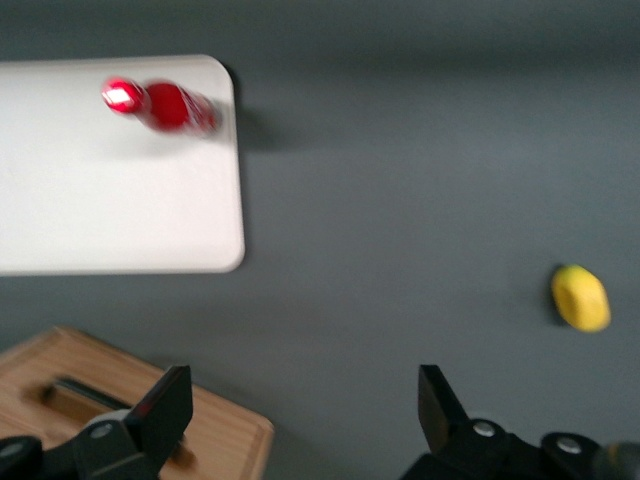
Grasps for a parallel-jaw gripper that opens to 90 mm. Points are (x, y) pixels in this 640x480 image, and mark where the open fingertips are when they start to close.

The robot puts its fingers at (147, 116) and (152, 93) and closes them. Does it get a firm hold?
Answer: No

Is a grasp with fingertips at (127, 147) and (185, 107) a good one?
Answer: No

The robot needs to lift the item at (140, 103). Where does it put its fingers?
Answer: [[143, 133], [156, 76]]

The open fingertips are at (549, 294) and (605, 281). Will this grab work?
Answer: Yes

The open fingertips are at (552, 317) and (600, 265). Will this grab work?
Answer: Yes

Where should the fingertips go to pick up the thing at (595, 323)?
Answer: [[567, 329], [592, 264]]

